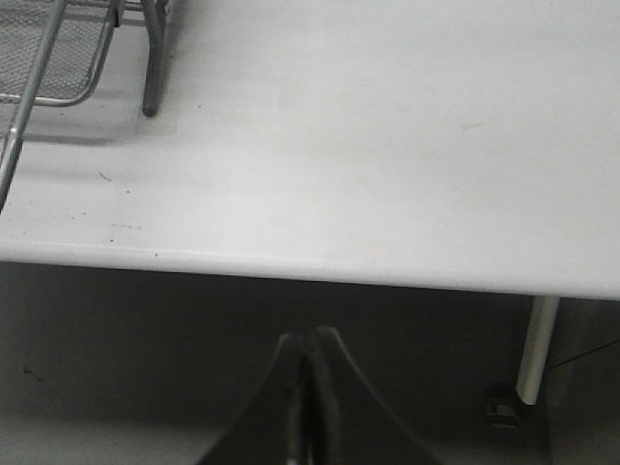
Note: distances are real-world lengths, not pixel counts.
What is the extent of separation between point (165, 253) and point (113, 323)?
77.0cm

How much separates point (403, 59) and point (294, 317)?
2.327 feet

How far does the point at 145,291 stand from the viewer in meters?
1.04

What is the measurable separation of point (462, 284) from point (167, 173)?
0.720 ft

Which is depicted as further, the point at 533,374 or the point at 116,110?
the point at 533,374

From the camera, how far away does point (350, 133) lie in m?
0.41

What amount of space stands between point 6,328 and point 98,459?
0.32 meters

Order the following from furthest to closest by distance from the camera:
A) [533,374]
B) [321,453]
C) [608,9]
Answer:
[533,374] → [608,9] → [321,453]

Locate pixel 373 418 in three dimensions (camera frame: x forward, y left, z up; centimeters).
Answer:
(7.8, -0.9, -2.6)

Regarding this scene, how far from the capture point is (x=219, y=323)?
1.06 meters

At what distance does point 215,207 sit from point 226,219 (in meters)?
0.01

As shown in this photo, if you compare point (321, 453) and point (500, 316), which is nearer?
point (321, 453)

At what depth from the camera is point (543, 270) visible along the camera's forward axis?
37.5 centimetres

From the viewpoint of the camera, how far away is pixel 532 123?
42.2 cm

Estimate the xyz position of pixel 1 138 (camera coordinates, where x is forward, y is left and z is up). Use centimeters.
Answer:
(39.6, 22.2, 6.8)

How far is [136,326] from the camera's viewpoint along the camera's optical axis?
3.490 feet

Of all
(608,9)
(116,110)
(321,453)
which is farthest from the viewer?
(608,9)

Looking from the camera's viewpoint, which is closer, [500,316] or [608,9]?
[608,9]

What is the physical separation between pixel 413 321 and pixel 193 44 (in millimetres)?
780

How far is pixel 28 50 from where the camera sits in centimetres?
42.2

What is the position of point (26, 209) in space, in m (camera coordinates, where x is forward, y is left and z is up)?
(0.376, 0.194, 0.016)

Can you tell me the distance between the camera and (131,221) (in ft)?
1.23

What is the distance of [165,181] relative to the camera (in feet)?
1.28
